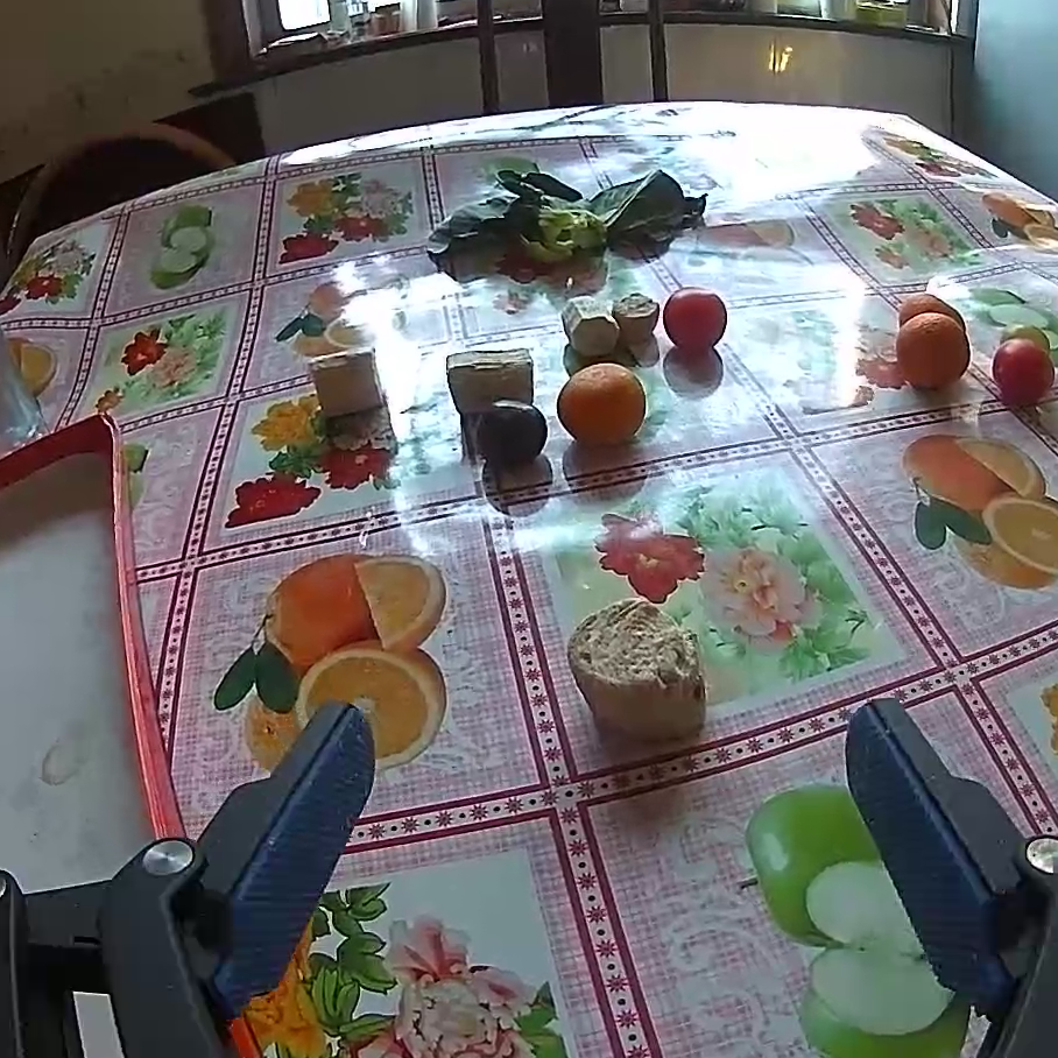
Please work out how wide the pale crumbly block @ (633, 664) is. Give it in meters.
Around 0.031m.
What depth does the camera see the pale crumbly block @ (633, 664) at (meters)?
Around 0.179m.
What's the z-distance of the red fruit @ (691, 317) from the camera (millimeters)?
Around 326mm.
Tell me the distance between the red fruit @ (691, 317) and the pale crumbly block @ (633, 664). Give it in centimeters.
Around 20.0cm.
